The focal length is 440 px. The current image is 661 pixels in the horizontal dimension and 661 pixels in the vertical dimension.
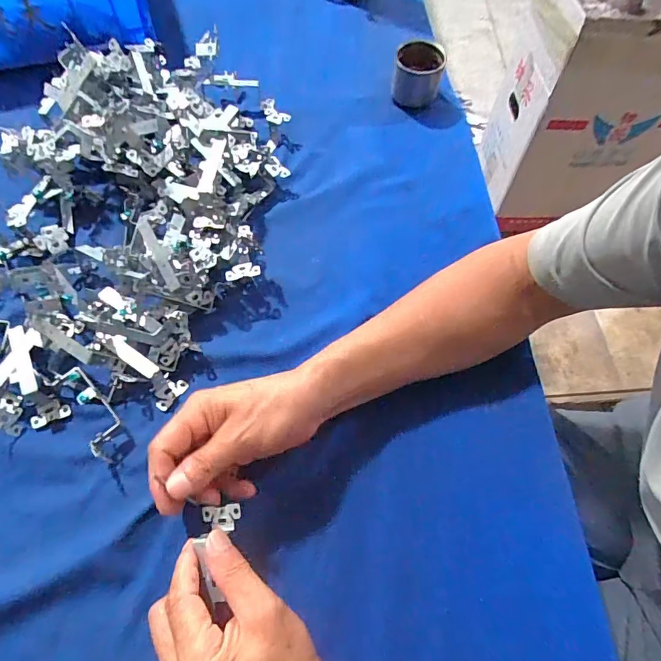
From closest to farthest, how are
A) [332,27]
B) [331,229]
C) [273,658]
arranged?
[273,658] < [331,229] < [332,27]

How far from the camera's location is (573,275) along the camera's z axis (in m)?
0.34

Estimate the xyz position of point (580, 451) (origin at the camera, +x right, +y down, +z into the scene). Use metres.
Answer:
(0.282, 0.139, 0.492)

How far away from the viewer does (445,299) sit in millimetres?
384

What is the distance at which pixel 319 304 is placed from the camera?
45.8 centimetres

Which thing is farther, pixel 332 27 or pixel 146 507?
pixel 332 27

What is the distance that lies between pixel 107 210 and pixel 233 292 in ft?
0.60

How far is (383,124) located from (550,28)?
0.70 metres

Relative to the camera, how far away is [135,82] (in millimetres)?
562

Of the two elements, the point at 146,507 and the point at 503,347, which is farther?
the point at 503,347

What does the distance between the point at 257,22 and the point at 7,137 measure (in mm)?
519

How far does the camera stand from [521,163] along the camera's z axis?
1.10m

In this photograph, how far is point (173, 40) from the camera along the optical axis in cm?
64.4

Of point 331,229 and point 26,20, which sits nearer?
point 331,229

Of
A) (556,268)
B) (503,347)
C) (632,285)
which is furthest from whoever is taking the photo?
(503,347)

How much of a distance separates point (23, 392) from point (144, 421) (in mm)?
101

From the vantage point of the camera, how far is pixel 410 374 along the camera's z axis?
38.2 centimetres

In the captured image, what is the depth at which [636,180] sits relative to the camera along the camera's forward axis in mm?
303

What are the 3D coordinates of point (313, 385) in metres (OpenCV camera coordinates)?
(-0.014, 0.044, 0.335)

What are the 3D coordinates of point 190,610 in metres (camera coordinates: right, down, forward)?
(-0.084, 0.168, 0.243)

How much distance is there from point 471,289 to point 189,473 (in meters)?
0.27

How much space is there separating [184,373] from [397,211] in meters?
0.30

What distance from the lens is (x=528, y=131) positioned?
106.7 cm
